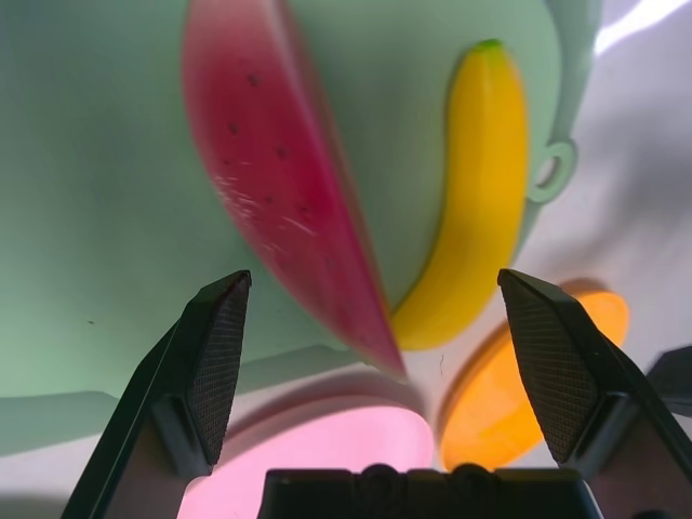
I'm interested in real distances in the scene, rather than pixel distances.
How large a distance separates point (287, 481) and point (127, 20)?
0.122m

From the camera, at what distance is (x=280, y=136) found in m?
0.117

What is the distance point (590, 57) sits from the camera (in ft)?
0.629

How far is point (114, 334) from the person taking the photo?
155mm

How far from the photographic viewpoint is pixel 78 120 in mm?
121

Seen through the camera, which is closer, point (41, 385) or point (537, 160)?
point (41, 385)

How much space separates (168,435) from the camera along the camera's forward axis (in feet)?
0.264

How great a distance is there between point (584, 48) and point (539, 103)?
30 millimetres

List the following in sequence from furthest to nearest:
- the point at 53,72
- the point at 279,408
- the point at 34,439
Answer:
1. the point at 279,408
2. the point at 34,439
3. the point at 53,72

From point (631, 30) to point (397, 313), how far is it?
0.175 meters

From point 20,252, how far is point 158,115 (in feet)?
0.196

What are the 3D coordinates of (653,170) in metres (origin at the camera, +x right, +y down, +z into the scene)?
(0.198, -0.056, 0.266)

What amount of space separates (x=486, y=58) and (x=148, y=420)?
164 millimetres

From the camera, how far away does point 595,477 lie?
8.1cm

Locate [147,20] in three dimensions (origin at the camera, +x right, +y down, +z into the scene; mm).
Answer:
(-53, -66, 117)

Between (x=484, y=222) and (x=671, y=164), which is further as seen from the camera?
(x=671, y=164)

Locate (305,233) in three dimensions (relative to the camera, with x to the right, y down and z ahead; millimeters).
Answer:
(-10, -8, 129)

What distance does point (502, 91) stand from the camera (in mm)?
167

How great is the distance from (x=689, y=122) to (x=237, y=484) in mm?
336

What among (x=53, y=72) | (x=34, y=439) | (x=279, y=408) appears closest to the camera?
(x=53, y=72)

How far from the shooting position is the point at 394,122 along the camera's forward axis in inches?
6.49

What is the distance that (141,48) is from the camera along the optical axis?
0.392 feet

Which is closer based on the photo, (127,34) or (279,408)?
(127,34)
